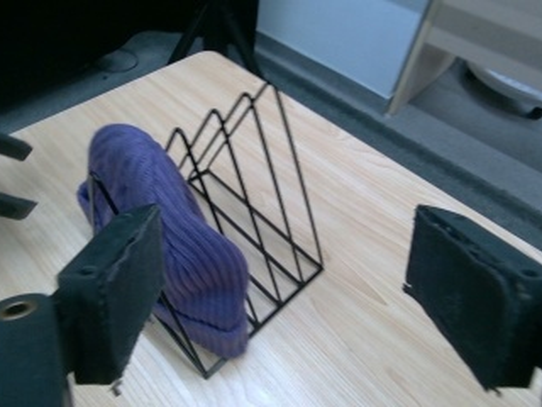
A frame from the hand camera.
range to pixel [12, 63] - 125.8 centimeters
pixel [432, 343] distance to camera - 35.2 centimeters
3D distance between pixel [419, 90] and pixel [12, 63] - 161.2 centimeters
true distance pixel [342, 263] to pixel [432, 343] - 11.1 centimeters
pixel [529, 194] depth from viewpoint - 131.2 centimeters
